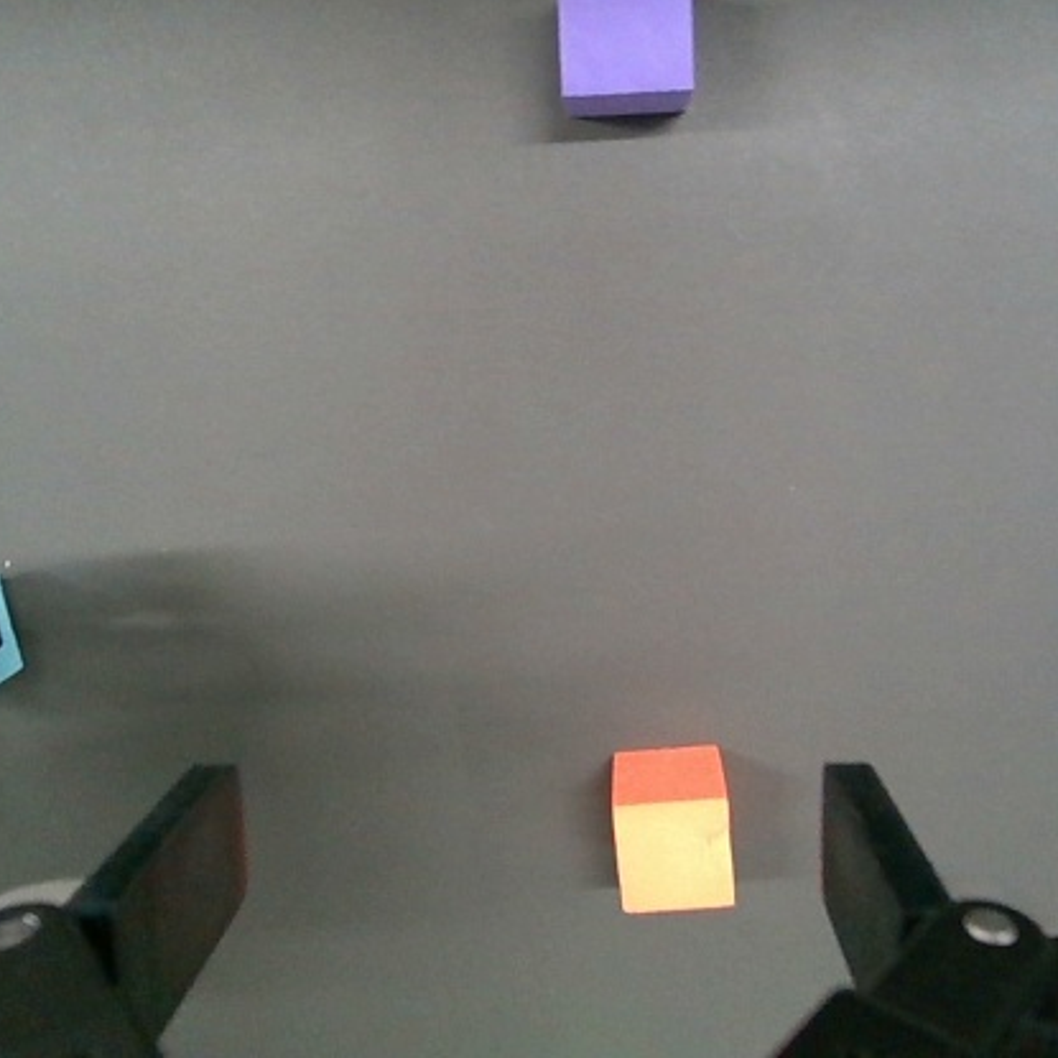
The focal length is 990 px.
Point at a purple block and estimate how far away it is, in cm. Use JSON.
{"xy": [625, 6], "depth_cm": 46.0}
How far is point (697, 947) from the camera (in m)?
0.596
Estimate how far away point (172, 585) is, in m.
0.574
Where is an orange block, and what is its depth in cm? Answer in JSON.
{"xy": [669, 801], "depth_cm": 52.2}
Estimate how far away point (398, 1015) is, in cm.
61.5
